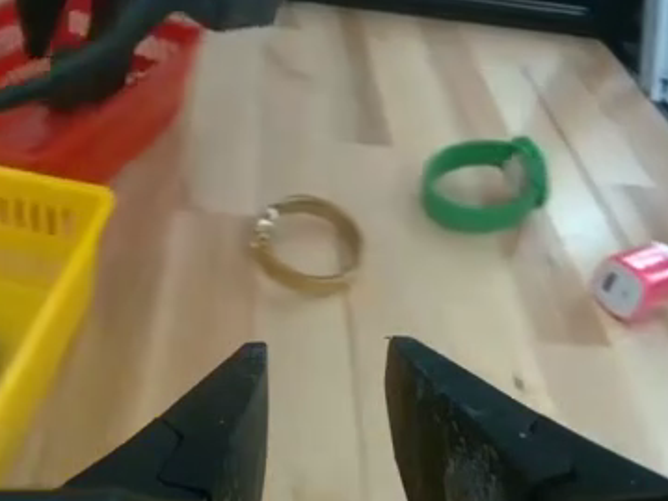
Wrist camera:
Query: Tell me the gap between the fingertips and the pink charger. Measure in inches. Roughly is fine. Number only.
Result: 10
